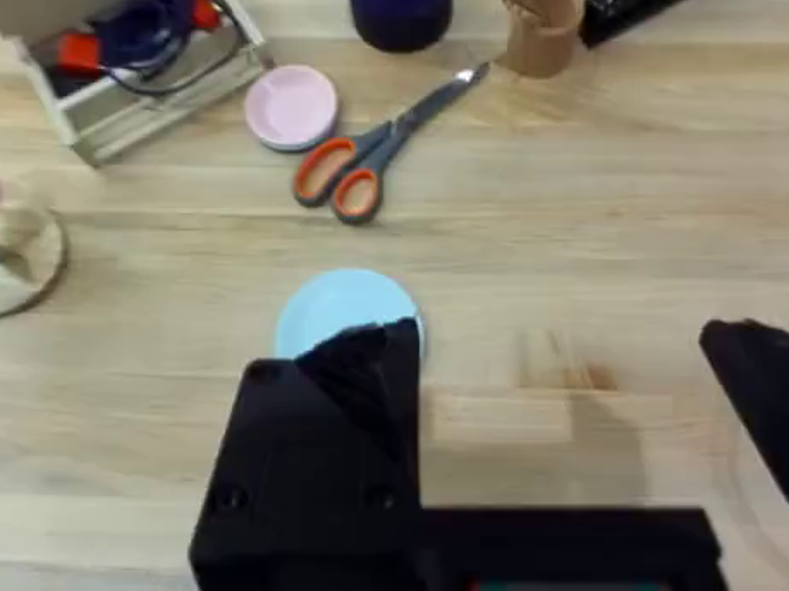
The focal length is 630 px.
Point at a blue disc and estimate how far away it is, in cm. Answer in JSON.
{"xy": [349, 298], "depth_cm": 49.9}
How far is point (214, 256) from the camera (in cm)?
51.8
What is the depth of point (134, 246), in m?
0.524
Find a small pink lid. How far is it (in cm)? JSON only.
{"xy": [293, 95], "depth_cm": 55.2}
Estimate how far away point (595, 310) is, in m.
0.492
